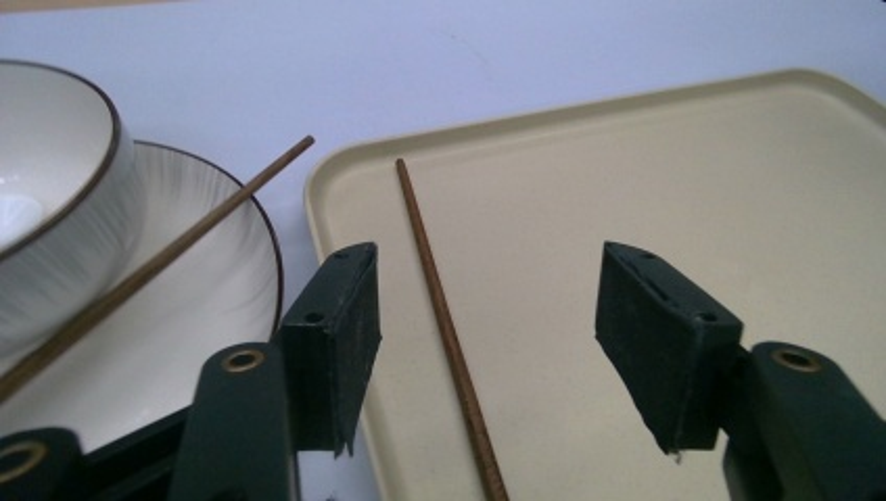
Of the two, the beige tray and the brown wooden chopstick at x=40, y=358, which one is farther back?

I'd go with the beige tray.

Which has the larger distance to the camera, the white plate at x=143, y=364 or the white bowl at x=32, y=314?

I'd go with the white plate.

